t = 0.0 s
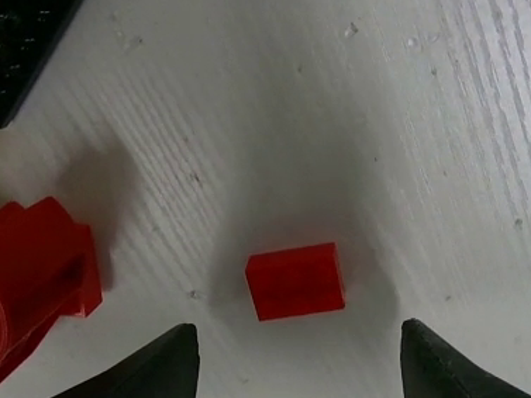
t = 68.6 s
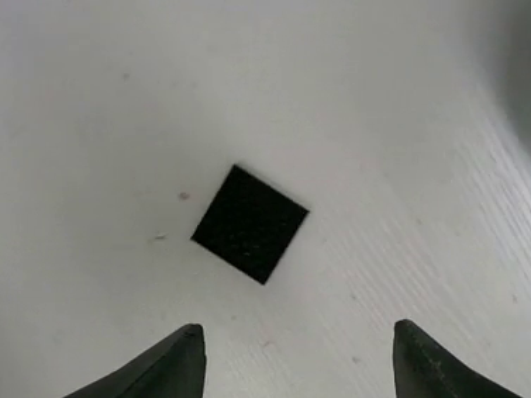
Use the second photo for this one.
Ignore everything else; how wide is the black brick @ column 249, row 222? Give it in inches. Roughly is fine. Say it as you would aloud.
Two inches.
